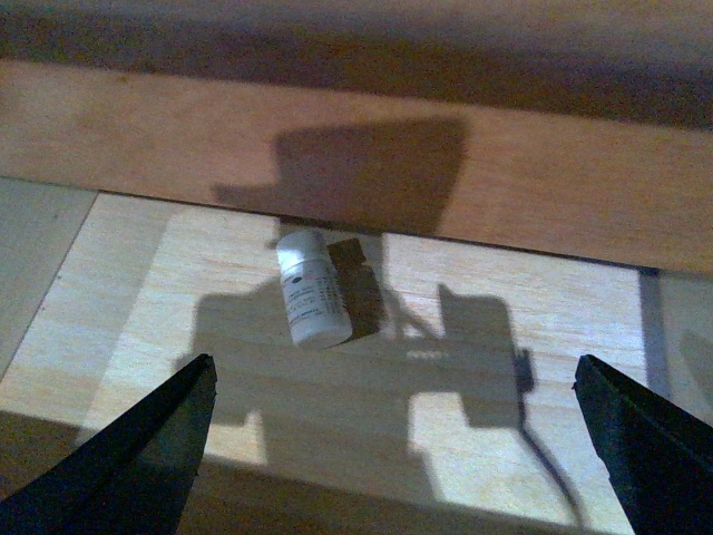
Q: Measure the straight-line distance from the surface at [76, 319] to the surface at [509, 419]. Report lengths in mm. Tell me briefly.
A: Around 247 mm.
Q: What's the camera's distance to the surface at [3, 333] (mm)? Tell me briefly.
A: It's roughly 251 mm from the lens.
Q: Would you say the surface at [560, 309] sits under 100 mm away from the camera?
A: nope
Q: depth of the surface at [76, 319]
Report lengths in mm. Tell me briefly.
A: 257 mm or so.
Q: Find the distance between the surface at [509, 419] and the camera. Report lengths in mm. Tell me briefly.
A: It's about 220 mm away.
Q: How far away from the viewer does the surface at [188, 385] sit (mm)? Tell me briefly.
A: Roughly 88 mm from the viewpoint.
